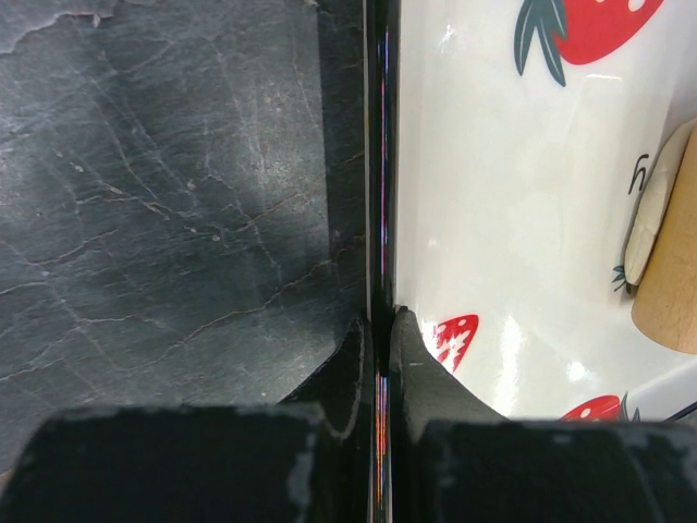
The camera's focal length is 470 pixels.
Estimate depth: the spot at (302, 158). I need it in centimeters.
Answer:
Close to 12.2 cm.
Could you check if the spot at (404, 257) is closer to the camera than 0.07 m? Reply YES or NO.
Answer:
NO
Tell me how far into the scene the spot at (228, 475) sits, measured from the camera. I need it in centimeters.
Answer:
About 3.3 cm from the camera.
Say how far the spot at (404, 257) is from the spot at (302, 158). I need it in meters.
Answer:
Roughly 0.045 m.
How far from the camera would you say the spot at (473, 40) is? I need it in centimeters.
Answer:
It's 12.5 cm away.
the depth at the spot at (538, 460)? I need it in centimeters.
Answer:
That's 3.2 cm.
